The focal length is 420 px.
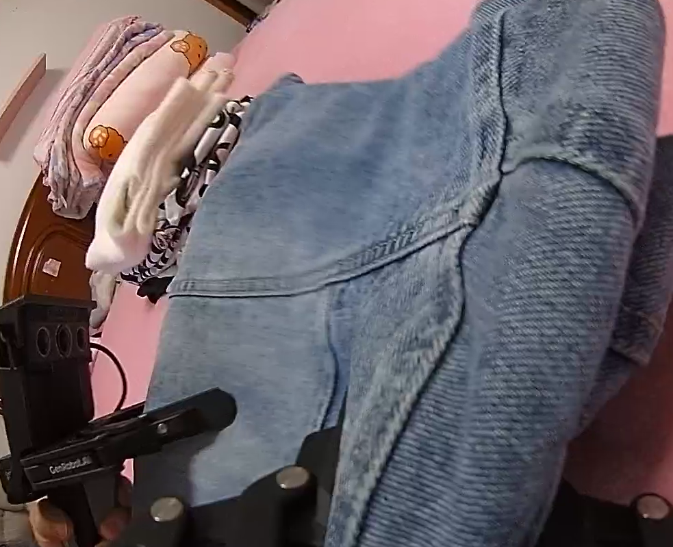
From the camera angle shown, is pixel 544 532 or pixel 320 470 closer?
pixel 544 532

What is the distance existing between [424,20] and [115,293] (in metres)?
1.27

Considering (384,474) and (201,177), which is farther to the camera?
(201,177)

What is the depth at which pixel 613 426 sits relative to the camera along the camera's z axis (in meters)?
0.09

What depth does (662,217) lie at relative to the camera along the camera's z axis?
0.07 metres

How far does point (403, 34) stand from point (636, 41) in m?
0.29

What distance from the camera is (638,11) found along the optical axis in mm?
56

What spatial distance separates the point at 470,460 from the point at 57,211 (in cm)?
177.1

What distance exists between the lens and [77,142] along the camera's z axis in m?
1.10

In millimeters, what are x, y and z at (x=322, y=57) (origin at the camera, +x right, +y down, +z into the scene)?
(-26, -269, 477)

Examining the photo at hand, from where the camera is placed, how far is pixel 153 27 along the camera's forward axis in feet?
4.06

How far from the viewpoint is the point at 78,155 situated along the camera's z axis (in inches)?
43.70

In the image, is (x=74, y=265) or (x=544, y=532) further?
(x=74, y=265)

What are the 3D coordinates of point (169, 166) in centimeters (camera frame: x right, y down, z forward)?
(-22.1, -13.8, 50.4)

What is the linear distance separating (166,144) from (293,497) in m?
0.53

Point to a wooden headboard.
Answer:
(35,255)

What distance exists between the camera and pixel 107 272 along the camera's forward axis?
636 mm

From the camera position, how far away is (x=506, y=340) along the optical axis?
0.06m
